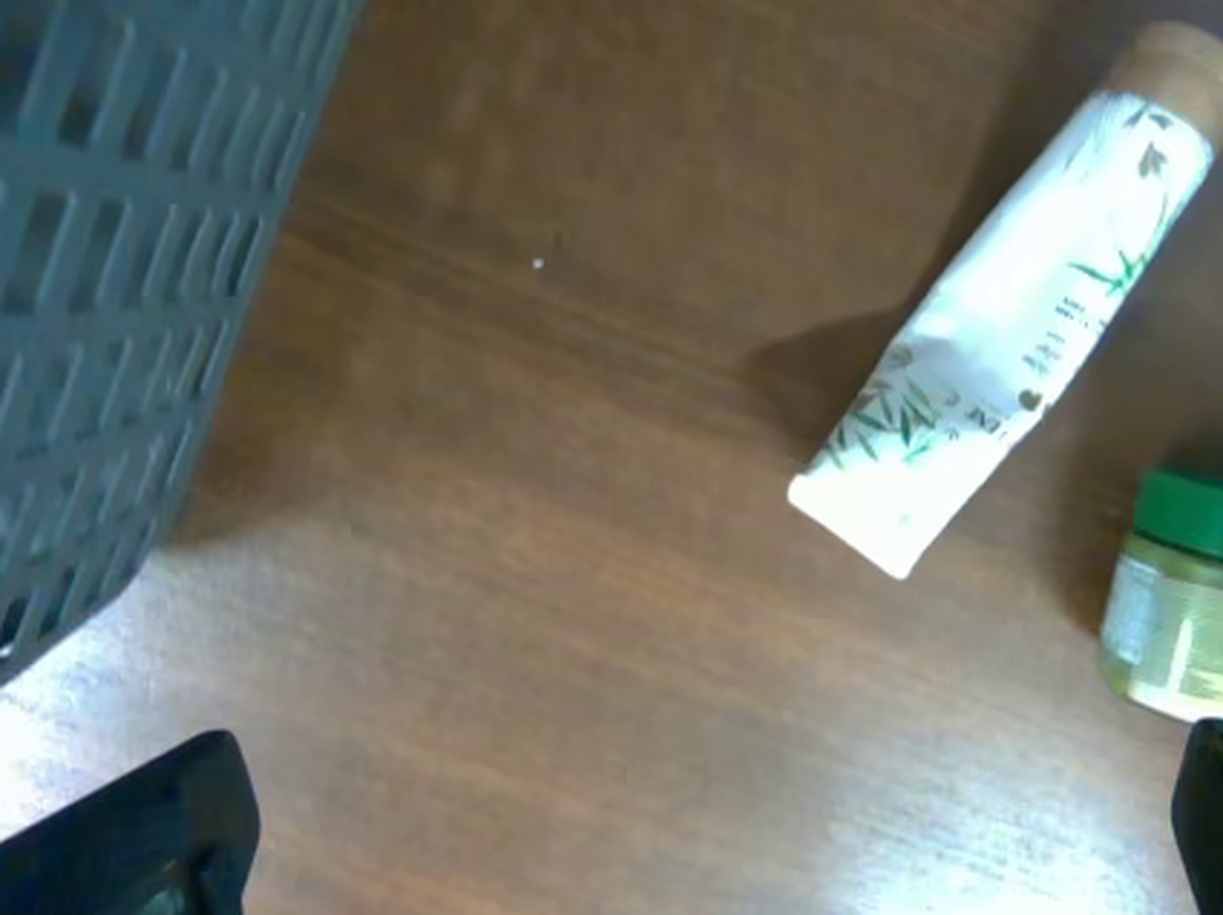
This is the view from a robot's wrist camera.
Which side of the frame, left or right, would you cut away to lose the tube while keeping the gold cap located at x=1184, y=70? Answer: left
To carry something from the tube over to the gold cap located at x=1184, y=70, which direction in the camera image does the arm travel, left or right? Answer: right
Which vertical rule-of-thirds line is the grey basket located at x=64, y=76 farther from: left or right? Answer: right
